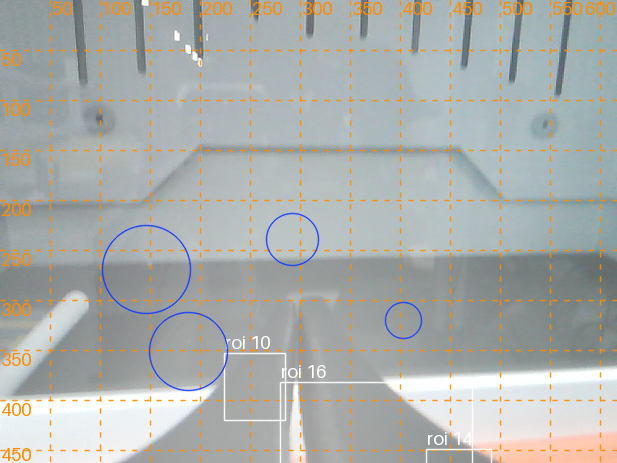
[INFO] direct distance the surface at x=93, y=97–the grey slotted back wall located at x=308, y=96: 38.2 centimetres
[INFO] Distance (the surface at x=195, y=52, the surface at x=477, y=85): 53.7 centimetres
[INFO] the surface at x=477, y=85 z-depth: 92.6 centimetres
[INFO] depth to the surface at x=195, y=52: 86.0 centimetres
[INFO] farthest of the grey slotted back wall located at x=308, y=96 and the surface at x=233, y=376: the grey slotted back wall located at x=308, y=96
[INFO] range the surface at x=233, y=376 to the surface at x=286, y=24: 85.6 centimetres
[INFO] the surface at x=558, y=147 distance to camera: 97.2 centimetres
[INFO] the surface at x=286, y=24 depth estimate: 85.8 centimetres
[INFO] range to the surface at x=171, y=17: 84.0 centimetres
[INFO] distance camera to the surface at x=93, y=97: 84.1 centimetres
